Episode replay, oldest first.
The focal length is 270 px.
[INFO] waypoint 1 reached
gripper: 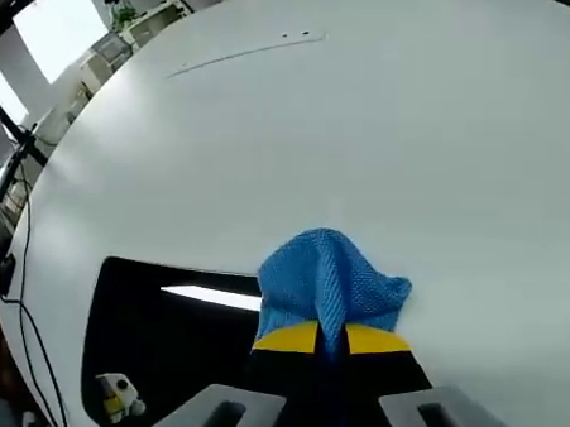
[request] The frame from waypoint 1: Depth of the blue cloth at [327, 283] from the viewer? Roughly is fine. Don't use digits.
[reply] eleven centimetres
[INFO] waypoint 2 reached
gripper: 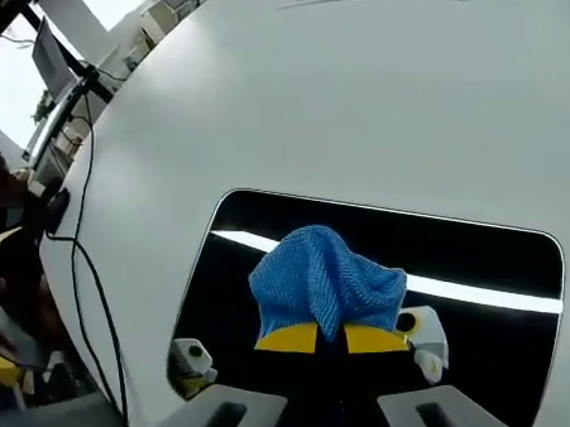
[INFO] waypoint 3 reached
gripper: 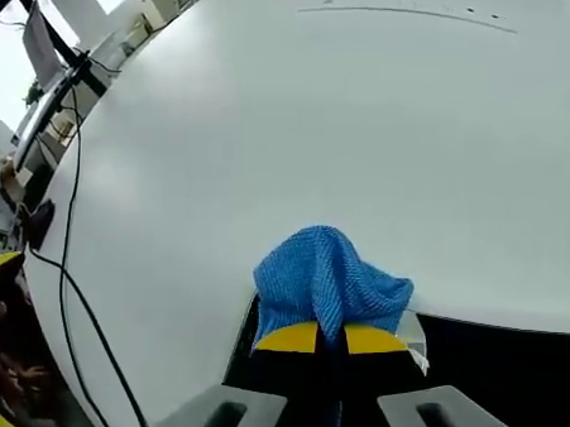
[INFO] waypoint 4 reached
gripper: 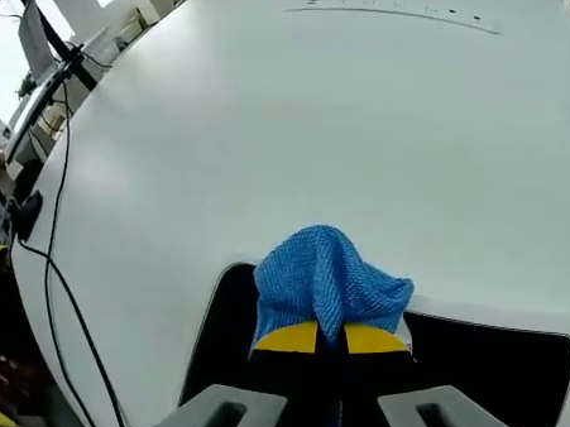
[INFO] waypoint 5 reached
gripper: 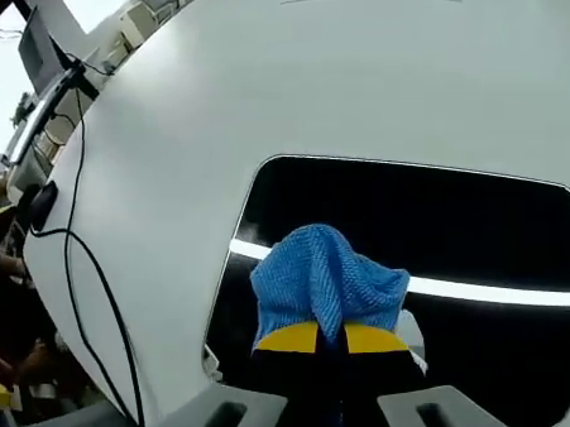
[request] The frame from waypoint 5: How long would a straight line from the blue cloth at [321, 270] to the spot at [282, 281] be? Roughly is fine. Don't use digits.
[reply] two centimetres
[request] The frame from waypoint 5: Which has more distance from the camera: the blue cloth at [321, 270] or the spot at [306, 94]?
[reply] the spot at [306, 94]
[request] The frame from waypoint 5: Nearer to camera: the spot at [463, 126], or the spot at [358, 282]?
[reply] the spot at [358, 282]
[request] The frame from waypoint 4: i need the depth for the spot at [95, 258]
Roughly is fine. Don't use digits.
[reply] twenty-one centimetres
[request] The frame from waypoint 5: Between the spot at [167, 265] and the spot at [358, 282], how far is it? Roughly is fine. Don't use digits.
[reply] fifteen centimetres
